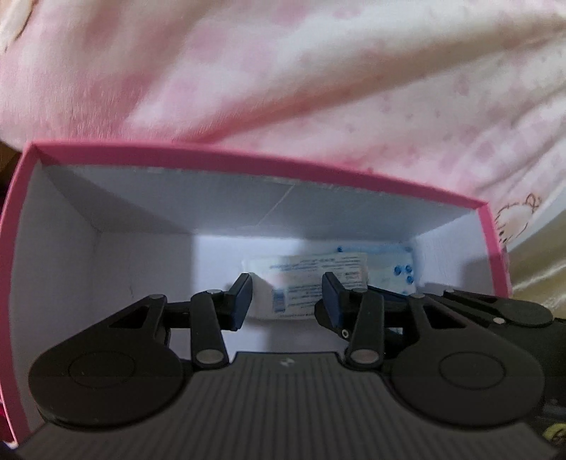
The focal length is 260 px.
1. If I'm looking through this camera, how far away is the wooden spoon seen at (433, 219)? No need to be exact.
no wooden spoon in this image
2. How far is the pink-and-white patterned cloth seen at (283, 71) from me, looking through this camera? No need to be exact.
~4 inches
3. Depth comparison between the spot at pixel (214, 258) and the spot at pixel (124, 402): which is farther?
the spot at pixel (214, 258)
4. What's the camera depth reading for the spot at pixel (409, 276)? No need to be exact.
~9 inches
